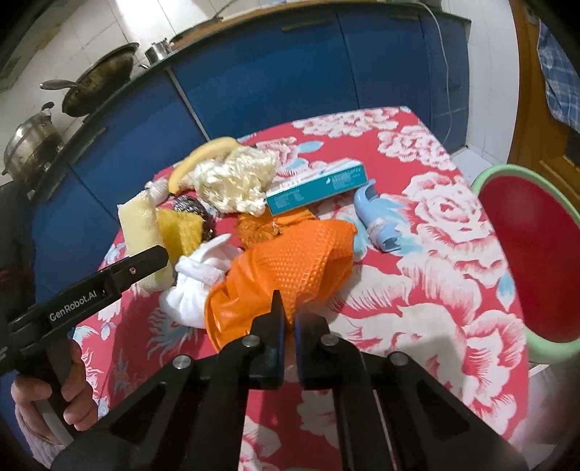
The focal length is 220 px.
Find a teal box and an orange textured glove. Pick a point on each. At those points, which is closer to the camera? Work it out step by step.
Teal box: at (315, 190), depth ≈ 18.4 cm
Orange textured glove: at (290, 268), depth ≈ 11.8 cm
Comparison: 11.8 < 18.4
Answer: orange textured glove
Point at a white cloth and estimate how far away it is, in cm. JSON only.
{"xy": [195, 279], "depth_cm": 15.2}
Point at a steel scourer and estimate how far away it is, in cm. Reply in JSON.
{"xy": [188, 206], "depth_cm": 22.3}
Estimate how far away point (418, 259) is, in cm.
14.4
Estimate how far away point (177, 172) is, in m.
0.32
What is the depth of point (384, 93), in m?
0.58
